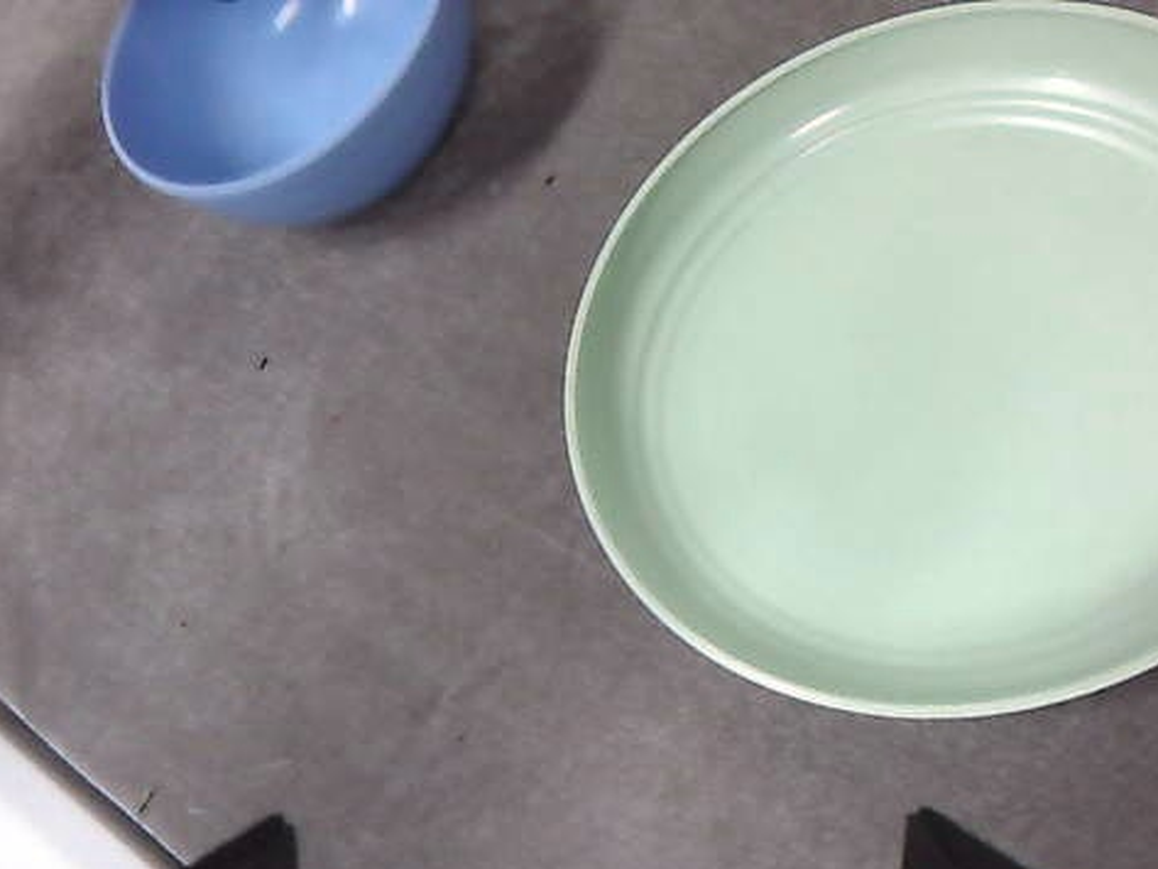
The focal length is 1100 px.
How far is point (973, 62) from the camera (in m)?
0.325
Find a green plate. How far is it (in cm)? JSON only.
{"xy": [963, 390], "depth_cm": 30.1}
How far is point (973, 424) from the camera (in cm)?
29.7
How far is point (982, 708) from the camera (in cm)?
25.1
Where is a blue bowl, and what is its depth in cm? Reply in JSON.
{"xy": [268, 111], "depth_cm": 42.5}
